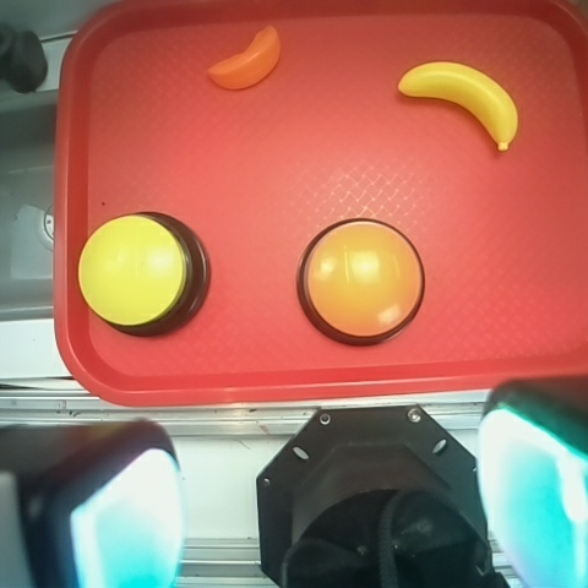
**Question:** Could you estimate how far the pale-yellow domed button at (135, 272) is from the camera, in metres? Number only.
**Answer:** 0.269

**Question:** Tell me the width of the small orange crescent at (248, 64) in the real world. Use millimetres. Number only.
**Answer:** 26

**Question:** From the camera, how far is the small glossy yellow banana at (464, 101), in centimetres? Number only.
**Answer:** 30.5

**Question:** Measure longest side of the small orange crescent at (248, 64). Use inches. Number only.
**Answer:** 2.3

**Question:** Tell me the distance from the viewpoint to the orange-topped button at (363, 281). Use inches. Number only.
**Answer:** 11.0

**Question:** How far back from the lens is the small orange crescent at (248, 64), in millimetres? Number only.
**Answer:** 303

